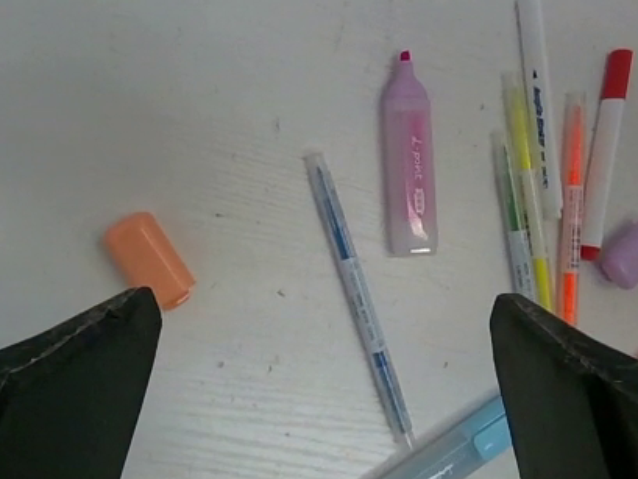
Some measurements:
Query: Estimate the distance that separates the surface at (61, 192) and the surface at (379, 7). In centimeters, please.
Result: approx 17.9 cm
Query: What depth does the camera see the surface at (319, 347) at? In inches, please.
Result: The depth is 11.8 in.
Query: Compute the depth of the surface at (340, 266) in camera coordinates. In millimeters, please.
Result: Around 302 mm.
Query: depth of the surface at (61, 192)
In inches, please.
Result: 10.7 in.
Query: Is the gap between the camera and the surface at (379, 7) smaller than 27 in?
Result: yes
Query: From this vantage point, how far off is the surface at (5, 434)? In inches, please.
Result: Looks like 3.5 in.
